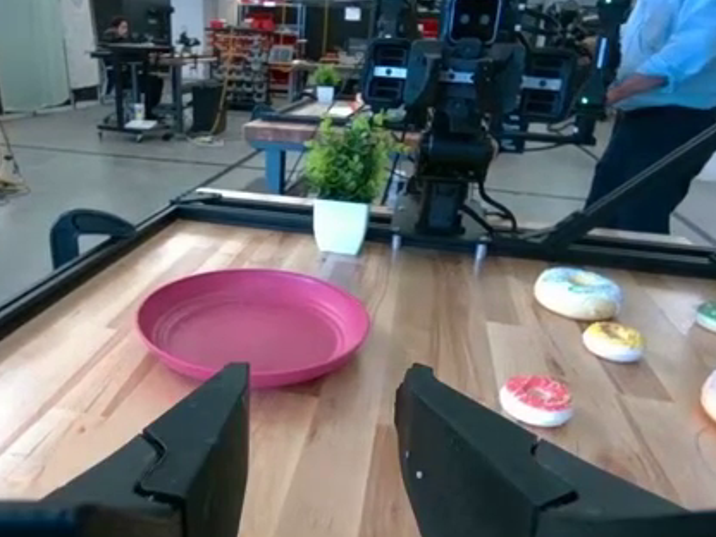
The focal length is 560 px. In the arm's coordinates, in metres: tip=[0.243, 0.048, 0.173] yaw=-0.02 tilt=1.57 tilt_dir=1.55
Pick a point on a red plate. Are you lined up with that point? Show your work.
Red plate: at (272, 319)
Spot straight below the gripper: below the picture
Error right in the picture ≈ -0.017 m
Error up in the picture ≈ 0.390 m
Picture right, in the arm's axes = (cos(yaw), sin(yaw)) = (cos(-0.02), sin(-0.02)) = (1.000, -0.020)
Picture up, in the arm's axes = (-sin(yaw), cos(yaw)) = (0.020, 1.000)
Move = error right × picture right + error up × picture up = -0.017 × (1.000, -0.020) + 0.390 × (0.020, 1.000) = (-0.009, 0.390) m
Target = tip + move = (0.243, 0.048) + (-0.009, 0.390) = (0.234, 0.438) m
Length of the move = √((-0.009)² + 0.390²) = 0.390 m
Lined up (within 0.02 m)? 0.390 ≥ 0.02, so no
